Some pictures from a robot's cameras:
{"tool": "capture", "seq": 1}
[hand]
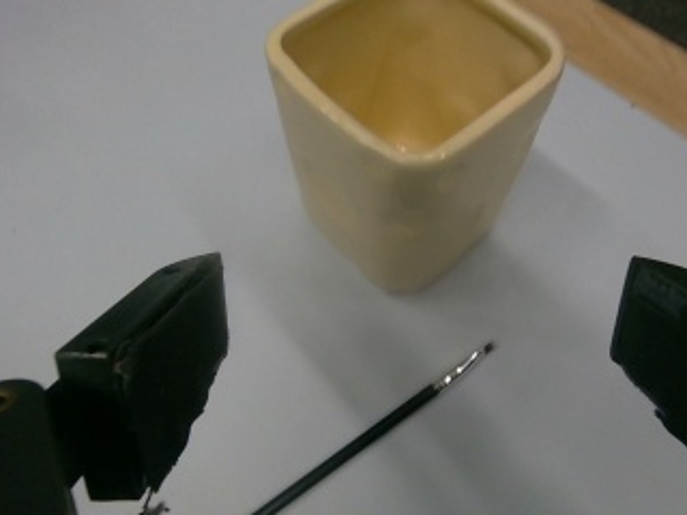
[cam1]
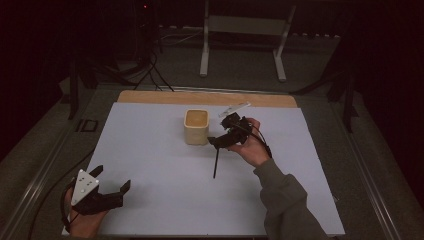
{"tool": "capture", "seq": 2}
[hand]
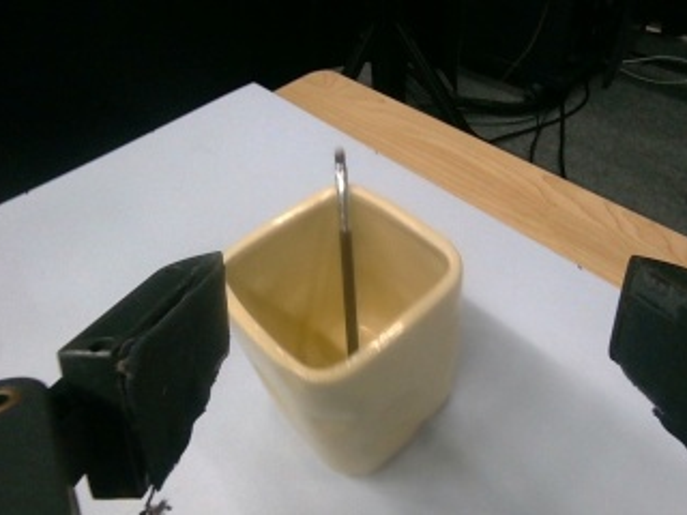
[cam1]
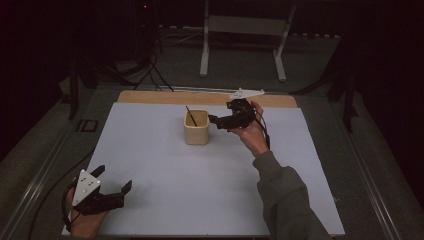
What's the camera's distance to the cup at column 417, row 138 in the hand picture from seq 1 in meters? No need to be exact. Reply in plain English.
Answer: Approximately 0.25 meters.
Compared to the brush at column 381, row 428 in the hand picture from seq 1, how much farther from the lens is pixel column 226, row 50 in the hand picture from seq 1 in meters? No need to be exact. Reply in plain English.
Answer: 0.11 meters, approximately.
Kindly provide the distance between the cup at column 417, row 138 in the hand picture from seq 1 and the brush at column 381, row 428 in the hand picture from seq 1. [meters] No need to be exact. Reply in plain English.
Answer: Estimated: 0.15 meters.
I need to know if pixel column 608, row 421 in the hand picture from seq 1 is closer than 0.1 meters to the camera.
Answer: No.
